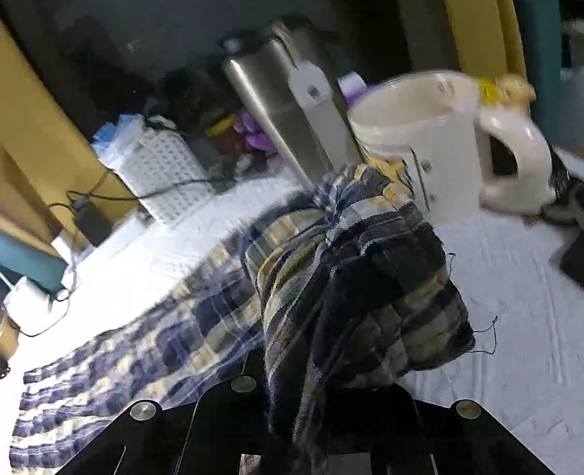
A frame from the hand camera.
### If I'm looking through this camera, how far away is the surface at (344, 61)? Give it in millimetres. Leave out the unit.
459

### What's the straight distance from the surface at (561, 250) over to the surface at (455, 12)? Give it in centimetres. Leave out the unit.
40.6

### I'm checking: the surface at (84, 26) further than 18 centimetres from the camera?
Yep

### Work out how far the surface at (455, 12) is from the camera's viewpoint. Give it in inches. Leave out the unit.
13.4

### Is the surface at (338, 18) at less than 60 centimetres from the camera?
Yep

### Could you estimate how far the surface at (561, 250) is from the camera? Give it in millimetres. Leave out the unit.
135

